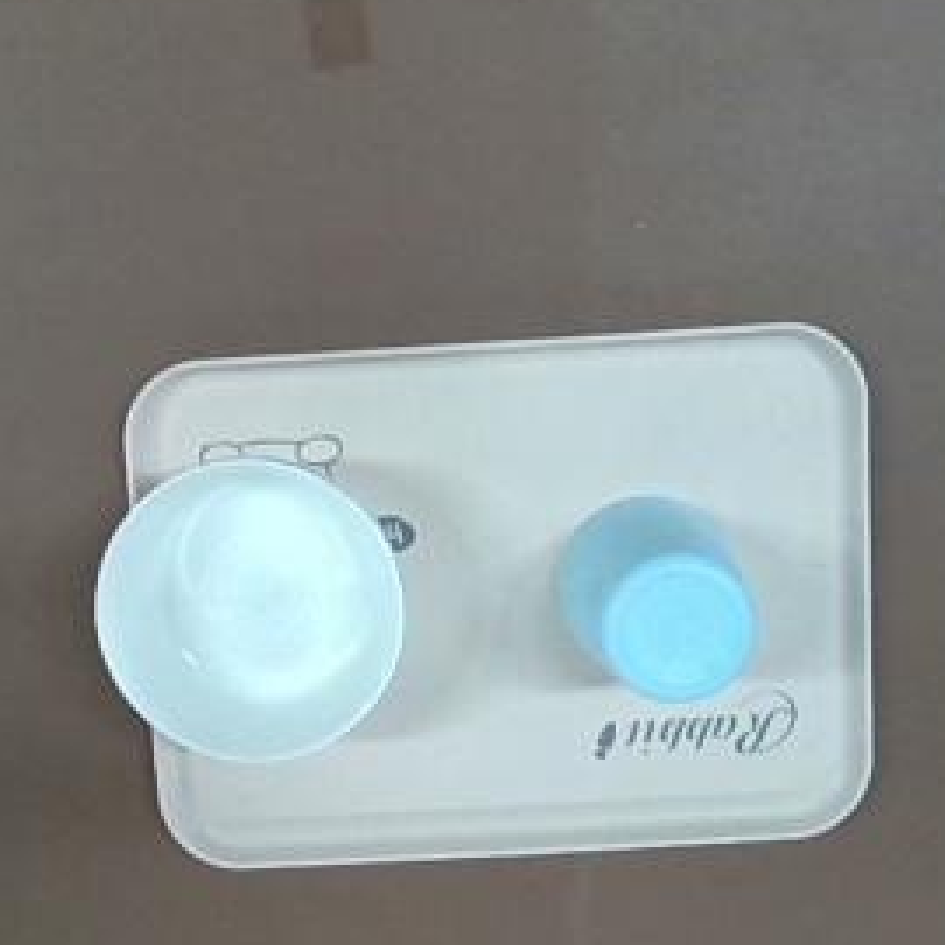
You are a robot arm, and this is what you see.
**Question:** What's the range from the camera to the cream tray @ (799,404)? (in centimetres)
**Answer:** 56.0 cm.

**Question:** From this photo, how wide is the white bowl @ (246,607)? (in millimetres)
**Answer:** 120 mm.

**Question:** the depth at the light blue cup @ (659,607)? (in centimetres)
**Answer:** 48.2 cm.

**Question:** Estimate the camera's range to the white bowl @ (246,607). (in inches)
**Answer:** 22.2 in.

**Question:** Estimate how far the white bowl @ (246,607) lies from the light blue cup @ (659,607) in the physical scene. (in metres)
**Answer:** 0.176 m.

